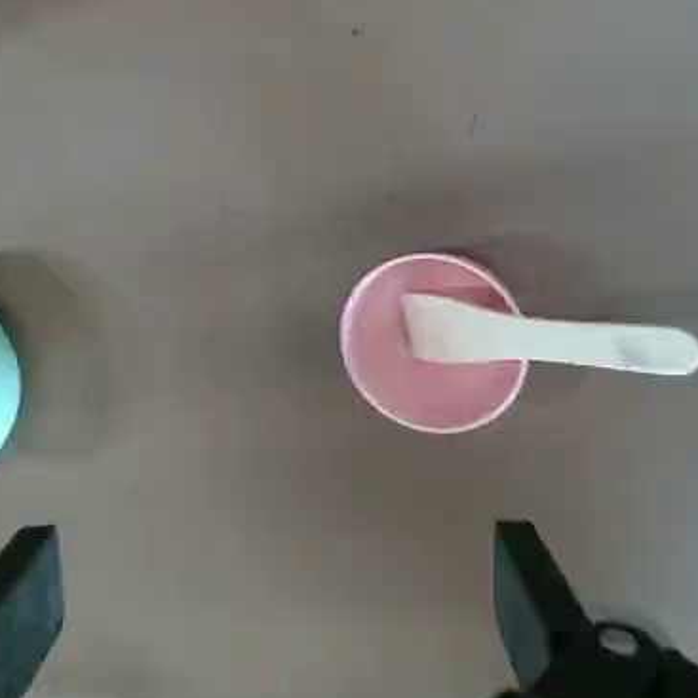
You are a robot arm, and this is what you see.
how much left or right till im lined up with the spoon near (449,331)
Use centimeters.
Right 9.0 cm
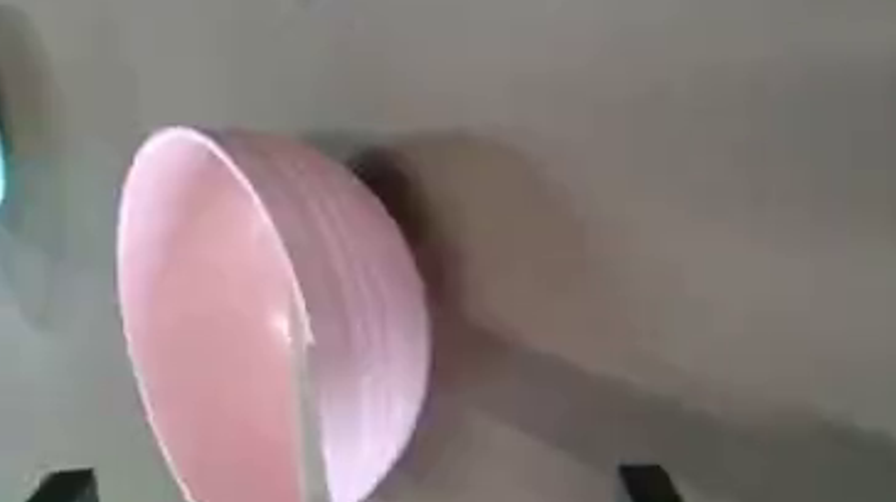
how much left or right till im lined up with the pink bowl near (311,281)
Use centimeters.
Left 1.6 cm
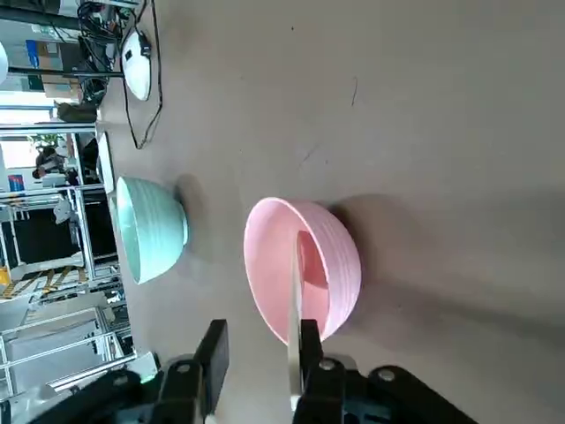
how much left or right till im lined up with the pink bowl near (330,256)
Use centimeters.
Right 3.8 cm
